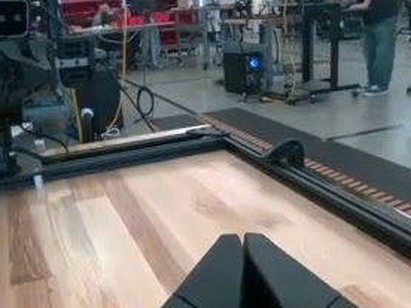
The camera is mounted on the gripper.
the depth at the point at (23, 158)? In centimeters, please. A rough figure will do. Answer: 75 cm
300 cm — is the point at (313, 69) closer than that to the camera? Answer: No
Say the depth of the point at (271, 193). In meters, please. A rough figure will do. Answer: 0.65 m
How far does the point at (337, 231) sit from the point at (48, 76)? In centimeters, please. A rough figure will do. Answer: 35 cm
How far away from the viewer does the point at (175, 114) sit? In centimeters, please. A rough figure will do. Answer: 456 cm
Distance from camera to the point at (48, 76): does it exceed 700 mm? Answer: No
